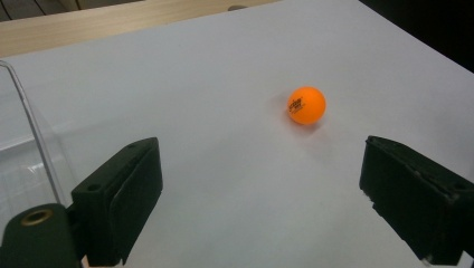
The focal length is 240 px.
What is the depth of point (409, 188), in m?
0.06
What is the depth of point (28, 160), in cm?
19.2
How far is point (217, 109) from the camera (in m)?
0.26
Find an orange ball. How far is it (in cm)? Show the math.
Pixel: (306, 101)
Edges: (292, 119), (320, 91)
Apparent size = √((320 − 292)² + (119 − 91)²) = 40 px
Real size ≈ 3.9 cm
Distance from the camera = focal length × real size ÷ apparent size = 240 × 3.9 ÷ 40 = 23.4 cm
